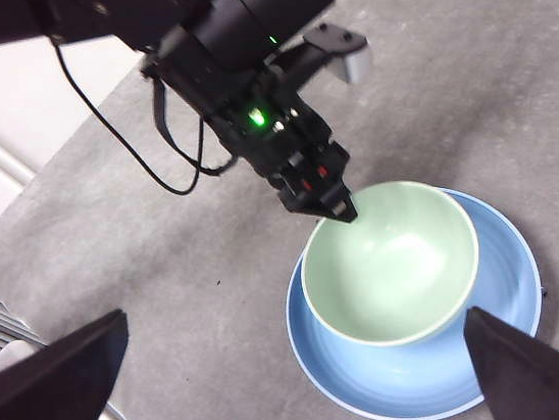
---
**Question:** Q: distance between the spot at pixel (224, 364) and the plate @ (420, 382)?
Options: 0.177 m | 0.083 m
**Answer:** 0.177 m

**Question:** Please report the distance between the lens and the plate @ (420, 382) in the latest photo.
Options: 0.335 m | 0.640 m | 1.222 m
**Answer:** 0.335 m

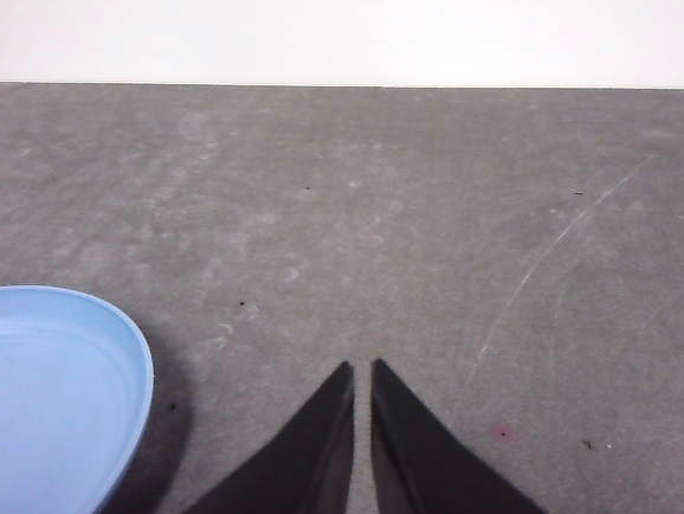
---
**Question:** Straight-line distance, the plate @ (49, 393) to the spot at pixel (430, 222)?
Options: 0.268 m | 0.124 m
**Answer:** 0.268 m

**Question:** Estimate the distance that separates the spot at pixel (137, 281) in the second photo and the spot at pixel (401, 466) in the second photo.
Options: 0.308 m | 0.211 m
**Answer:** 0.308 m

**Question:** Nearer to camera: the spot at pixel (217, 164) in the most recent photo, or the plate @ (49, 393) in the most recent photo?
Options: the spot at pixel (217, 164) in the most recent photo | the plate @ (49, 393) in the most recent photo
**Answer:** the plate @ (49, 393) in the most recent photo

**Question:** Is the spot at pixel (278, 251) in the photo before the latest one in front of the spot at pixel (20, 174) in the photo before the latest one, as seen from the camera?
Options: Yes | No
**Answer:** Yes

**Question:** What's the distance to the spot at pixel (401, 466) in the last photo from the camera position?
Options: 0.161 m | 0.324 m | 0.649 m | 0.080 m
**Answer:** 0.080 m

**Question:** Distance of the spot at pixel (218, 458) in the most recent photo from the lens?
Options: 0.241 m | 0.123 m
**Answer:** 0.241 m

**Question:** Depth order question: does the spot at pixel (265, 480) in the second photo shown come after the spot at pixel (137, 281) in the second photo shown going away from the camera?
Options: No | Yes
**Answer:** No

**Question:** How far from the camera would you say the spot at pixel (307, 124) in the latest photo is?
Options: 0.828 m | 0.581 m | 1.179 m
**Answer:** 0.581 m

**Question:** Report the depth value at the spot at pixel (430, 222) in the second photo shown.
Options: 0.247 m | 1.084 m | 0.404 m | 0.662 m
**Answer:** 0.404 m

